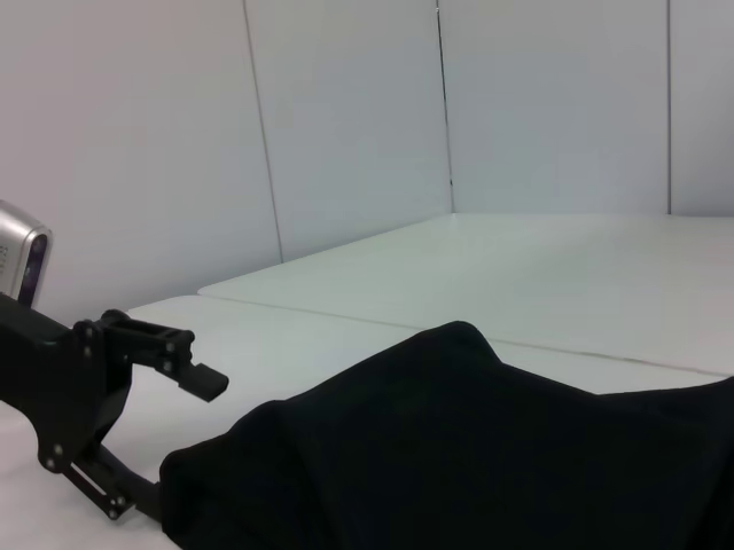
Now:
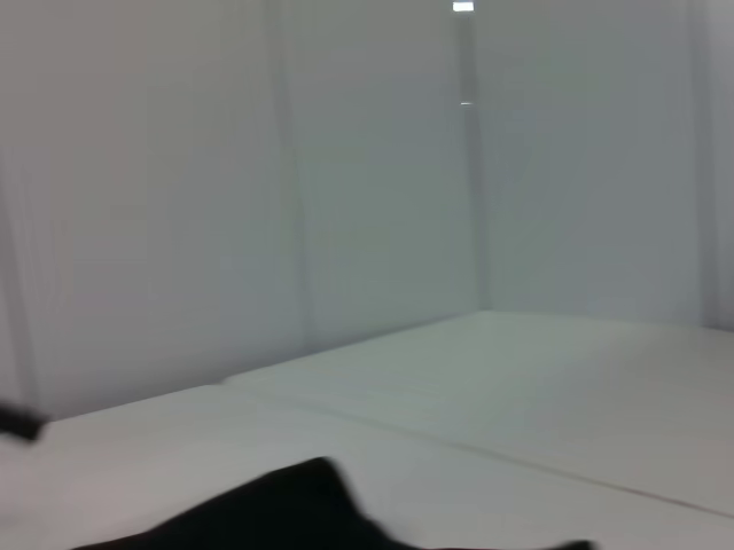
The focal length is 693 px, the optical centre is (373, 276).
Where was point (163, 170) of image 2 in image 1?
[132, 76]
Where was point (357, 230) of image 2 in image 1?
[332, 136]
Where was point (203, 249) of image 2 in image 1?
[179, 157]
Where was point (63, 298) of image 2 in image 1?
[43, 210]
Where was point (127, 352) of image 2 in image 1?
[112, 262]
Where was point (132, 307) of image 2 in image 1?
[112, 218]
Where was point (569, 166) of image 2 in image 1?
[543, 61]
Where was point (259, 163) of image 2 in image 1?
[230, 67]
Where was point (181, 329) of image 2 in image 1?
[164, 238]
